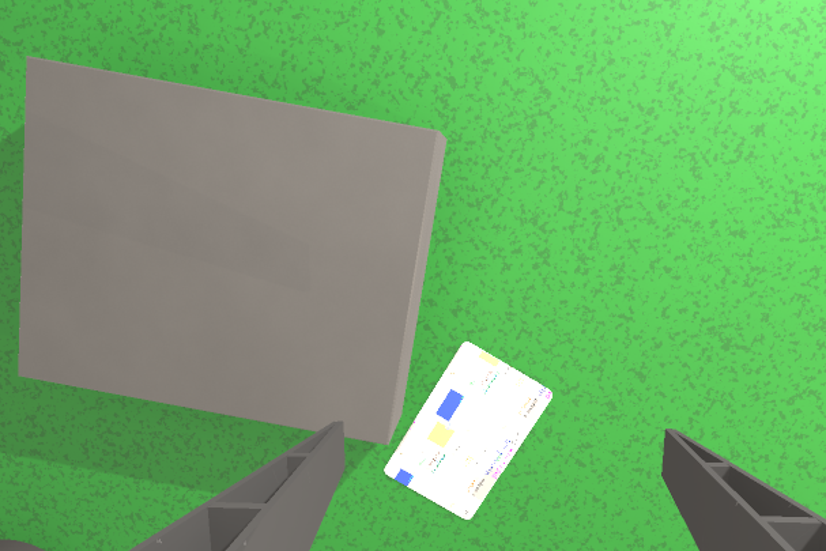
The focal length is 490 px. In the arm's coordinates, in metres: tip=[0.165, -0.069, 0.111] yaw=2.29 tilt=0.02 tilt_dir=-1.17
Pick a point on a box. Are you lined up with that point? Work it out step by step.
Box: pixel (222, 249)
Where the gripper would land: (500, 356)
Offset right in the image ≈ -0.121 m
Offset up in the image ≈ 0.057 m
Image right, in the arm's axes = (cos(yaw), sin(yaw)) = (cos(2.29), sin(2.29)) = (-0.659, 0.752)
Image up, in the arm's axes = (-sin(yaw), cos(yaw)) = (-0.752, -0.659)
Move = offset right × image right + offset up × image up = -0.121 × (-0.659, 0.752) + 0.057 × (-0.752, -0.659) = (0.037, -0.129) m
Target = tip + move = (0.165, -0.069) + (0.037, -0.129) = (0.202, -0.198) m
Length of the move = √(0.037² + (-0.129)²) = 0.134 m
Lined up (within 0.02 m)? 0.134 ≥ 0.02, so no
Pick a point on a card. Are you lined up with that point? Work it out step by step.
Card: pixel (468, 430)
Where the gripper would land: (500, 356)
Offset right in the image ≈ -0.016 m
Offset up in the image ≈ -0.041 m
Image right, in the arm's axes = (cos(yaw), sin(yaw)) = (cos(2.29), sin(2.29)) = (-0.659, 0.752)
Image up, in the arm's axes = (-sin(yaw), cos(yaw)) = (-0.752, -0.659)
Move = offset right × image right + offset up × image up = -0.016 × (-0.659, 0.752) + (-0.041) × (-0.752, -0.659) = (0.041, 0.015) m
Target = tip + move = (0.165, -0.069) + (0.041, 0.015) = (0.206, -0.054) m
Length of the move = √(0.041² + 0.015²) = 0.044 m
Lined up (within 0.02 m)? 0.044 ≥ 0.02, so no
